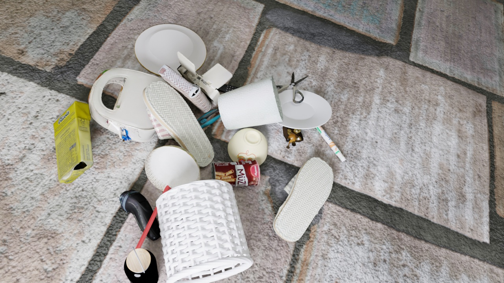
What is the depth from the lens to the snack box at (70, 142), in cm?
90.3
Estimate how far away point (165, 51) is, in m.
1.161
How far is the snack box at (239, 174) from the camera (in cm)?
97.0
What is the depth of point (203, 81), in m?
0.983
